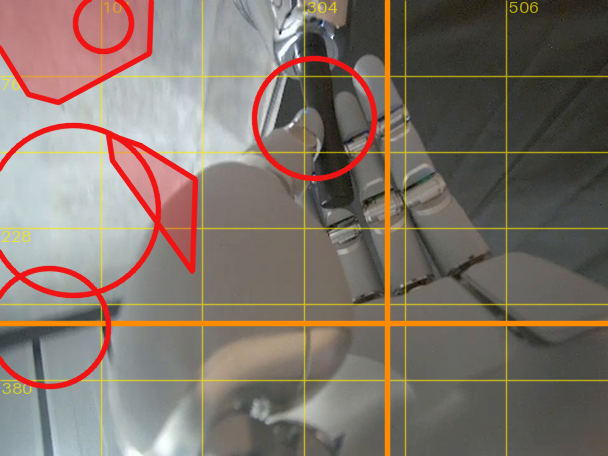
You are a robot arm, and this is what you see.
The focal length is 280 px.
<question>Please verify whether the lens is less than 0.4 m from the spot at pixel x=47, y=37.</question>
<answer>no</answer>
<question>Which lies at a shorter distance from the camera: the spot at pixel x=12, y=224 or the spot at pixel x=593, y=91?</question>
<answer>the spot at pixel x=593, y=91</answer>
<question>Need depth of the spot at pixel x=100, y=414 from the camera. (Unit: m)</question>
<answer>1.071 m</answer>
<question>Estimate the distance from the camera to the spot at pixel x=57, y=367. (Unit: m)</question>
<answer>1.144 m</answer>
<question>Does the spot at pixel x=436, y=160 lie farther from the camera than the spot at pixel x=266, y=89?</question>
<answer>no</answer>
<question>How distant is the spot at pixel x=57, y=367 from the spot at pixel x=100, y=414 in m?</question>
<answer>0.248 m</answer>
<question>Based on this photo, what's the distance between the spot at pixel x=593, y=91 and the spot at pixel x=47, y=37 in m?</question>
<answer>1.099 m</answer>
